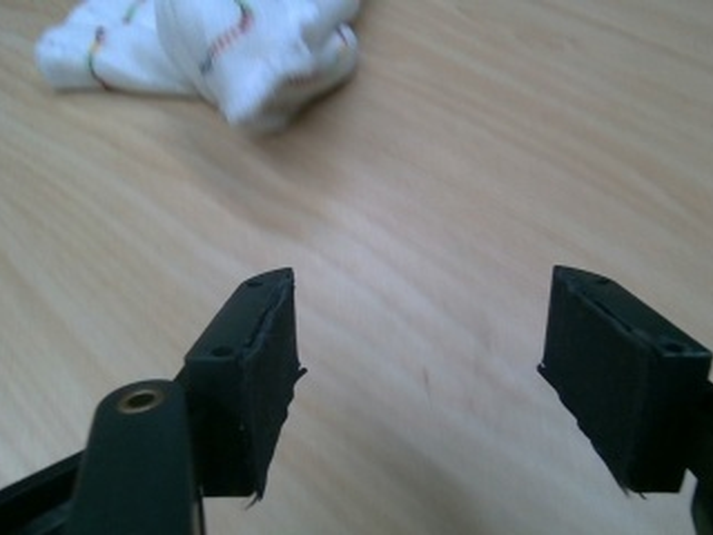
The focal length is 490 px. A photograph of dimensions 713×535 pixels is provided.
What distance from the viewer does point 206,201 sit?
0.199 meters

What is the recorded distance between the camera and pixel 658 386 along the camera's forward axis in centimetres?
6.7

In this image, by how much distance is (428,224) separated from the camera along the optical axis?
0.190m

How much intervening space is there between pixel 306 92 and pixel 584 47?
0.157m

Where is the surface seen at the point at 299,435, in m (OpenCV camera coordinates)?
(-0.017, 0.051, 0.146)

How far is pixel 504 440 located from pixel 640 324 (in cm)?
8.3

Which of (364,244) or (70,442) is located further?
(364,244)

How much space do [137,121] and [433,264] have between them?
0.502ft

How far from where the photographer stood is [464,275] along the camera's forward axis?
176 millimetres

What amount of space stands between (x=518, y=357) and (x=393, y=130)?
4.63 inches

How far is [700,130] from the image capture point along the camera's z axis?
0.218 meters

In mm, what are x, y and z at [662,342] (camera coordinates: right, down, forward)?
(45, 11, 68)

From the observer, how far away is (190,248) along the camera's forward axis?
18.6 cm

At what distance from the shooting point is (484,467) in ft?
0.458

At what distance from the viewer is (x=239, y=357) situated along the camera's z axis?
70 millimetres

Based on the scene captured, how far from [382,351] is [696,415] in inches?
4.01

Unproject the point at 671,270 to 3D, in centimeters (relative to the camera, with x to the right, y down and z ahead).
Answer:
(11.8, 0.1, 17.5)

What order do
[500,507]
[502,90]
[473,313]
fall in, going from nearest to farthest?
[500,507] → [473,313] → [502,90]

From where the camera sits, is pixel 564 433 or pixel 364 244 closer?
pixel 564 433

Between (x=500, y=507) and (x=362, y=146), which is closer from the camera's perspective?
(x=500, y=507)

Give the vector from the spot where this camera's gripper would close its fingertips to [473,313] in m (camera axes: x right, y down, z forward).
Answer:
(0.027, 0.009, 0.056)

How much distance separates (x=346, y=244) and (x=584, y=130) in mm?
127

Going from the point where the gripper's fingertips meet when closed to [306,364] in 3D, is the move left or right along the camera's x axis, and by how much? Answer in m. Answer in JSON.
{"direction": "left", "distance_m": 0.030}

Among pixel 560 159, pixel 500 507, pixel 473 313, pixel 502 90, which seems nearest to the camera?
pixel 500 507

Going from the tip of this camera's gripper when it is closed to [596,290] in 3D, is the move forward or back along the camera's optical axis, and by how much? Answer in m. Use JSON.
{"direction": "back", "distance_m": 0.027}

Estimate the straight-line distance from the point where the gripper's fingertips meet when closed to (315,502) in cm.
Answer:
6.9

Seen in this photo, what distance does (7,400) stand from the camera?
0.155 m
